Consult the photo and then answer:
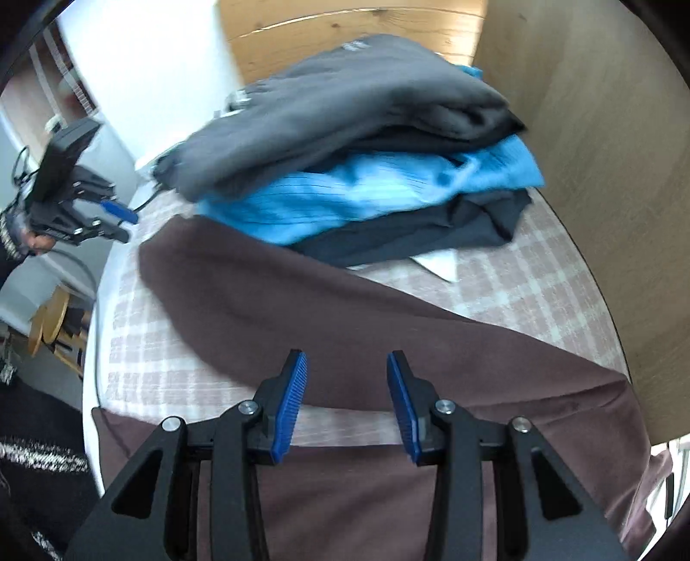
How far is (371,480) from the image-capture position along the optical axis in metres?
0.140

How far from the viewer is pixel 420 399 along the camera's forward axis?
82 mm

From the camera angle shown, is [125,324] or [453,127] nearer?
[453,127]

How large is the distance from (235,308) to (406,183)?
16.0cm

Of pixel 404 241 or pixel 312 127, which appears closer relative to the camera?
pixel 312 127

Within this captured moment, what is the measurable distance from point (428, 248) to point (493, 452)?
17.3 cm

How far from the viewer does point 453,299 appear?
20.1cm

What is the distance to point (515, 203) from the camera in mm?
202

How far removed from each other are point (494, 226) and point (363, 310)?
0.469ft

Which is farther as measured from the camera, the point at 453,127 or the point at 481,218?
the point at 481,218

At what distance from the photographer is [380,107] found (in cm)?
13.2

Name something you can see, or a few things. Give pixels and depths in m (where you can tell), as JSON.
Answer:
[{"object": "stool", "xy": [52, 321]}, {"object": "brown garment", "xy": [345, 327], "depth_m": 0.185}]

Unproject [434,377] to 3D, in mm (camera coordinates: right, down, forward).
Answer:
(57, 56, 155)

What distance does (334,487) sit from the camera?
139 mm

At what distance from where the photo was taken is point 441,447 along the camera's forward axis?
6.3 centimetres

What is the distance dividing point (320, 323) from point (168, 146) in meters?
0.460

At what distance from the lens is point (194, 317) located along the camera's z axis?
0.672 feet

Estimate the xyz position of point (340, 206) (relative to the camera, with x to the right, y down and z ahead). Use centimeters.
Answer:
(-0.3, -5.5, 17.2)
